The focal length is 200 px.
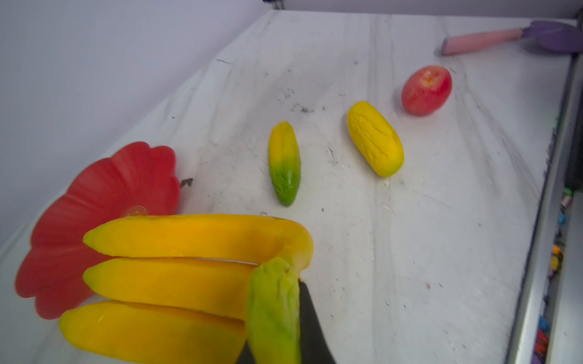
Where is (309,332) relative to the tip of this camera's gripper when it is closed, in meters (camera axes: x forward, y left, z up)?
(-0.029, -0.008, 0.005)

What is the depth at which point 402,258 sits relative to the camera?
0.744 feet

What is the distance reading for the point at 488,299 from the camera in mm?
193

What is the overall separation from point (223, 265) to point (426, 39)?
0.530 metres

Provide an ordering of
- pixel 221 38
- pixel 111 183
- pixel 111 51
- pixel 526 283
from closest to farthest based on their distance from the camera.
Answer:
pixel 526 283, pixel 111 183, pixel 111 51, pixel 221 38

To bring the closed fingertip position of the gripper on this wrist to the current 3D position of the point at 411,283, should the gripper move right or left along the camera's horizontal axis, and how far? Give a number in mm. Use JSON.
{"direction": "right", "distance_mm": 131}

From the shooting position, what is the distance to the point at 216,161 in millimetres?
375

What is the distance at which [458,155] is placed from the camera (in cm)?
27.2

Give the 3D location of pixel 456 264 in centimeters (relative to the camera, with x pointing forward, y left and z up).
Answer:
(21.3, -17.7, -8.2)

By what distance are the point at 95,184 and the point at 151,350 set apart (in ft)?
1.179

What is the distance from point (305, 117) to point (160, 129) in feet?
1.108

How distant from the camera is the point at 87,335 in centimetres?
14.3

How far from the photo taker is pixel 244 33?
637 millimetres

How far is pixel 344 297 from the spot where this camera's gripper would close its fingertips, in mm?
157

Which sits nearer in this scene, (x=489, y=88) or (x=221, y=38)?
(x=489, y=88)

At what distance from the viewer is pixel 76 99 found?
434 mm

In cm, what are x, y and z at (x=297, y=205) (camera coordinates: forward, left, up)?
(29.1, -1.5, -3.5)

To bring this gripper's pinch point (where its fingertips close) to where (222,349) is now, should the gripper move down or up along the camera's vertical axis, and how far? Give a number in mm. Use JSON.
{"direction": "down", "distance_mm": 48}

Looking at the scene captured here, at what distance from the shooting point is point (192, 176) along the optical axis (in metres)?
0.369

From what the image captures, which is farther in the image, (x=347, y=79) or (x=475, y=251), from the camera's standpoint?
(x=347, y=79)

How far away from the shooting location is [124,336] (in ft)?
0.457

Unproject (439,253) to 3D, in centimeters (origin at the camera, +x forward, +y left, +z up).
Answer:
(22.1, -16.5, -7.4)

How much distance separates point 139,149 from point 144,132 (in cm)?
14.2

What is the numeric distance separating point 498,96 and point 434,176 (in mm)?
170

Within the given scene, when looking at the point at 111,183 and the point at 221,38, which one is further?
the point at 221,38

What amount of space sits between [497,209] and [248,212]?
304 millimetres

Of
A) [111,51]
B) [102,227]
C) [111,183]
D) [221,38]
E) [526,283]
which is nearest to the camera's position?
[102,227]
